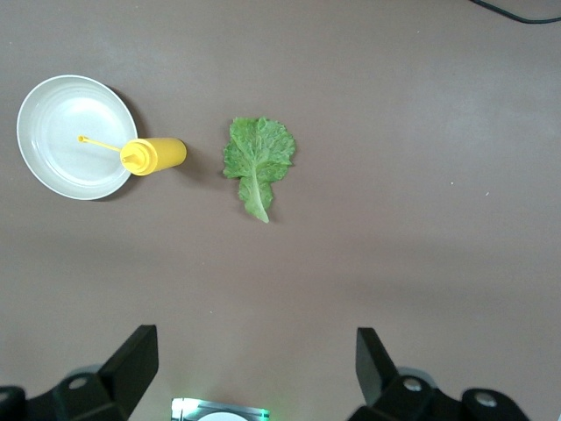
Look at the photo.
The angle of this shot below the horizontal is 78°.
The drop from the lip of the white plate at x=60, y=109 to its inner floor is 1.9 cm.
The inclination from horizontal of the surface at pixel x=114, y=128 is 3°.
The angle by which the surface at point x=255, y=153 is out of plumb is 79°.
